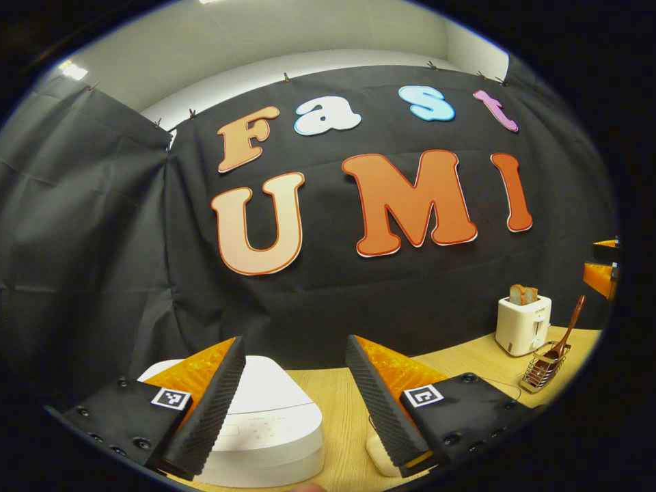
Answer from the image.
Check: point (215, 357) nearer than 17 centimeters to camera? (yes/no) yes
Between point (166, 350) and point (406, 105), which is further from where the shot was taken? point (406, 105)
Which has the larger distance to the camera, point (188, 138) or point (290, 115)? point (188, 138)
